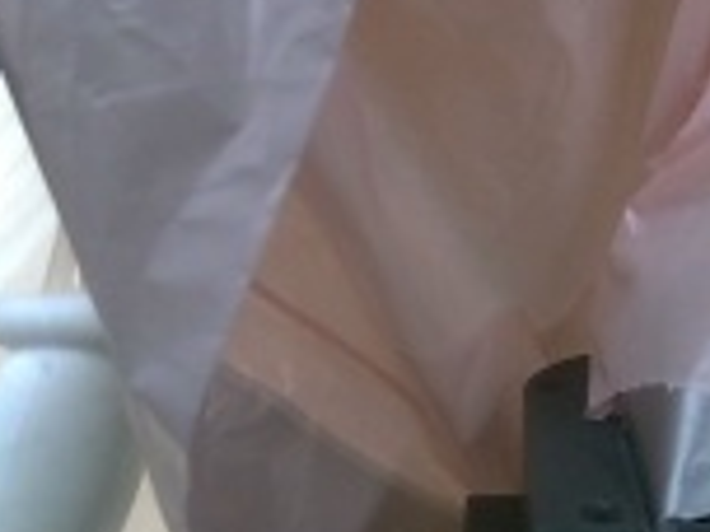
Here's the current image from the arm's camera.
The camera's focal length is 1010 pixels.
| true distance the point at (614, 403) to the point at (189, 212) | 1.6 inches |
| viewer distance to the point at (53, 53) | 3.4 inches |
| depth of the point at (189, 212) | 3.4 inches |
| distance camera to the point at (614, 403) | 3.6 inches |
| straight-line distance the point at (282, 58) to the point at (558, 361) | 2.4 inches |
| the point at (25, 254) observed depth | 17.4 inches |
